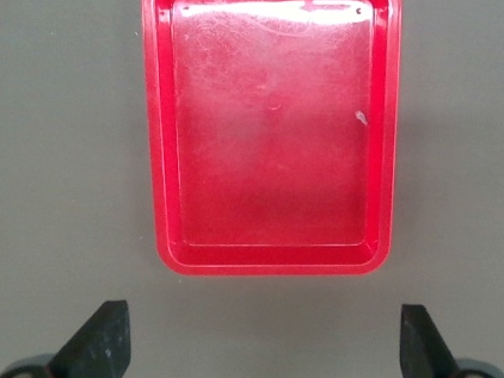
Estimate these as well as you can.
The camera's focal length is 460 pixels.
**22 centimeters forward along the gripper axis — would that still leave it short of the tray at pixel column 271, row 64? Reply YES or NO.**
YES

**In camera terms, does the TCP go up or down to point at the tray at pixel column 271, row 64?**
up

